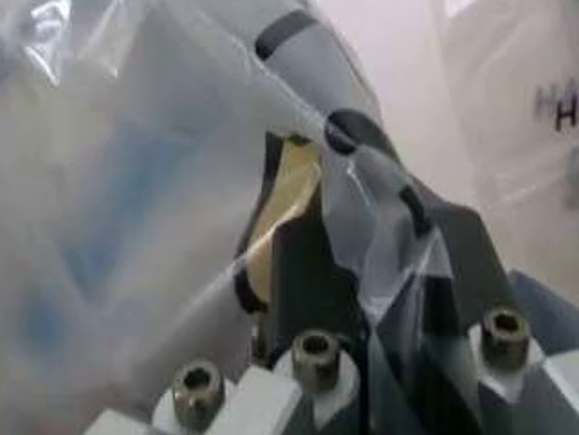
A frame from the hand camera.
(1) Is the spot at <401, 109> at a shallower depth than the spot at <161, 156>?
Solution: no
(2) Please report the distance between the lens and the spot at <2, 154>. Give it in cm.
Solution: 17.5 cm
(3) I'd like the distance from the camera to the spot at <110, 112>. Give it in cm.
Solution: 15.8 cm
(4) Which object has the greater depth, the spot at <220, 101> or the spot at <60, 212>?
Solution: the spot at <60, 212>
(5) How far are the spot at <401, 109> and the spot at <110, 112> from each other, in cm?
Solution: 34.1 cm
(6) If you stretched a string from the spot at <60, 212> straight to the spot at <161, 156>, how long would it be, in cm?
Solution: 3.9 cm
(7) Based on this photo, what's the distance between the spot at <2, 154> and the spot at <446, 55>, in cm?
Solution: 33.3 cm
